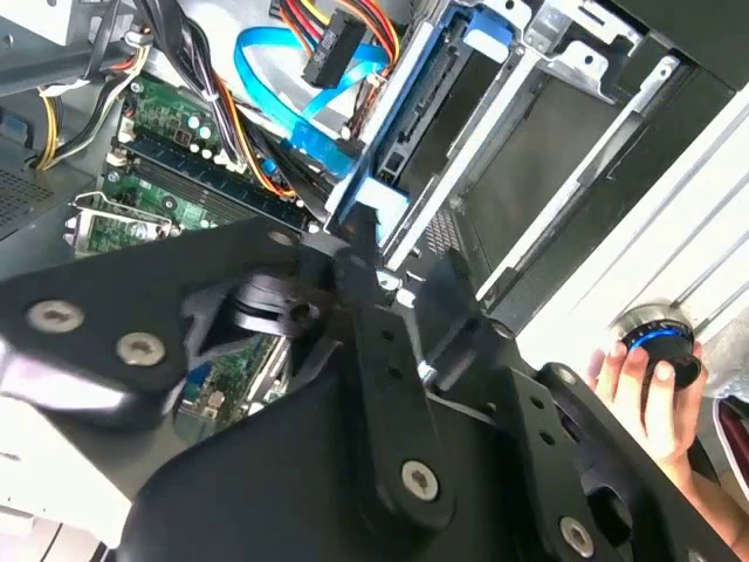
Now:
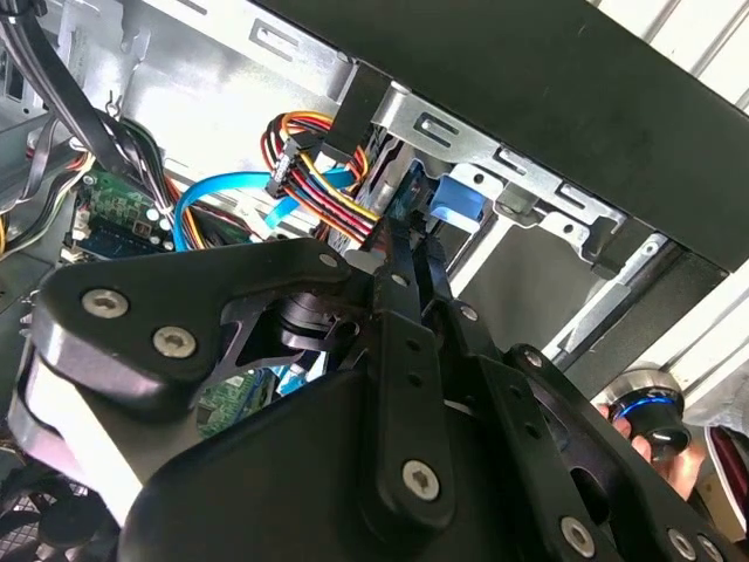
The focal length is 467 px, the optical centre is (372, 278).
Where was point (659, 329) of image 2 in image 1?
[671, 155]
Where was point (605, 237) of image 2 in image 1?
[622, 62]
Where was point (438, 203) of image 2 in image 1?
[473, 29]
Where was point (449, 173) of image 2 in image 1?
[483, 2]
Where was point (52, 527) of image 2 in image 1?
hidden
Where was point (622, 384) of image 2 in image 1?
[631, 320]
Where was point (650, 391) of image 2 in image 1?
[659, 324]
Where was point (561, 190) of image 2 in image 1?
[583, 6]
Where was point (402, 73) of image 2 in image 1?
out of view
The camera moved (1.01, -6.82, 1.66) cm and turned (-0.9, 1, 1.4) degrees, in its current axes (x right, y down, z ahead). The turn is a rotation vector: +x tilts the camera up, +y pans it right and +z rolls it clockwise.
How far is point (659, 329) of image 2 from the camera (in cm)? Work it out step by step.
In image 1: (671, 155)
Lens distortion: small
Without the rotation = (671, 155) rotated by (0.9, -1, -1.4) degrees = (658, 141)
Shift in y = 141 - 329 = -188 px
Pixels from centre = 141 - 278 = -137 px
Depth = (focal length * move down - pixels from centre * move ahead) / shift = (467 * (-6.82) - (-137) * 1.66) / (-188) = (-3184.94 - (-227.42)) / (-188) = -2957.52 / (-188) = 15.7 cm
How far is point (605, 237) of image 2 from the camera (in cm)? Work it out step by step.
In image 1: (622, 62)
Lens distortion: small
Without the rotation = (622, 62) rotated by (0.9, -1, -1.4) degrees = (608, 49)
Shift in y = 49 - 237 = -188 px
Pixels from centre = 49 - 278 = -229 px
Depth = (focal length * move down - pixels from centre * move ahead) / shift = (467 * (-6.82) - (-229) * 1.66) / (-188) = (-3184.94 - (-380.14)) / (-188) = -2804.8 / (-188) = 14.9 cm
